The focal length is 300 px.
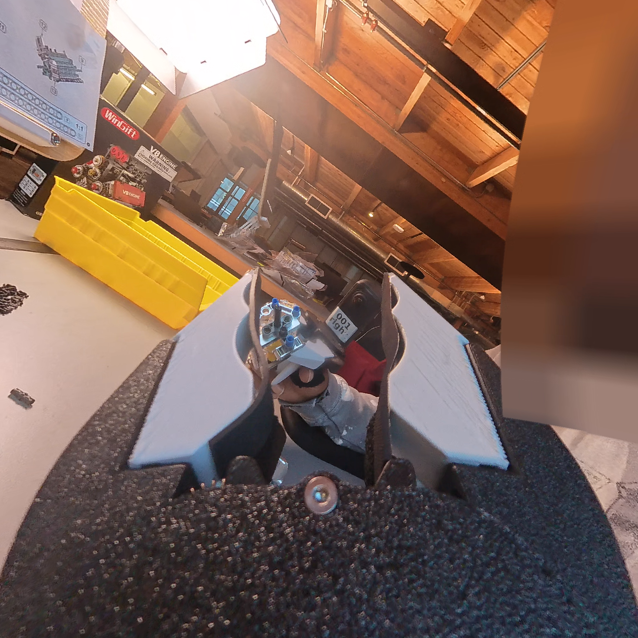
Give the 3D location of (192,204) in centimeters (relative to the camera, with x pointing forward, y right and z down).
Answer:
(114.2, -48.3, -44.7)

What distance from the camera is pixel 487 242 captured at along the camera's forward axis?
4.17 metres

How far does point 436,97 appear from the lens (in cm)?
309.7

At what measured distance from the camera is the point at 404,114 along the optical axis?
3.27 meters

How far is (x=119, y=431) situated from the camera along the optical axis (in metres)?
0.07

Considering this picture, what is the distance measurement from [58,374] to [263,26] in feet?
2.13

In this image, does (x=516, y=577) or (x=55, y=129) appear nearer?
(x=516, y=577)

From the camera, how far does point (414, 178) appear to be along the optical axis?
13.220ft

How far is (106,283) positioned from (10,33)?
31.2cm

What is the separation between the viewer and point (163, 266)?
0.47 m

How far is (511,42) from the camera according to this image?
227.3cm

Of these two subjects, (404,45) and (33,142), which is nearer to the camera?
(33,142)

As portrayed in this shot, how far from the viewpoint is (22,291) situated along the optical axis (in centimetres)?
33.7

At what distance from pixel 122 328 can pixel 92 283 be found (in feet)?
0.41

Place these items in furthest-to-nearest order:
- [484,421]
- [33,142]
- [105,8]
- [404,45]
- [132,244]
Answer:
1. [404,45]
2. [132,244]
3. [105,8]
4. [33,142]
5. [484,421]

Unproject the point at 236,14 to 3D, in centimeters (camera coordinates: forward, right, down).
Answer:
(51.1, -14.5, -54.5)

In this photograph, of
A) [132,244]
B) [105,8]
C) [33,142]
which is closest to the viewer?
[33,142]

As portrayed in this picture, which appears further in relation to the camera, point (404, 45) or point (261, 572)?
point (404, 45)

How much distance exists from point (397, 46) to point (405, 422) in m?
3.40

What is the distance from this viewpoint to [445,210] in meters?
4.15

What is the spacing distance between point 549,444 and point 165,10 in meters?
0.82

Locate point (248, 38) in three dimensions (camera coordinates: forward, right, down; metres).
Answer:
(0.548, -0.132, -0.538)

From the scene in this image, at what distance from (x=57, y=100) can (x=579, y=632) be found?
48.3 cm
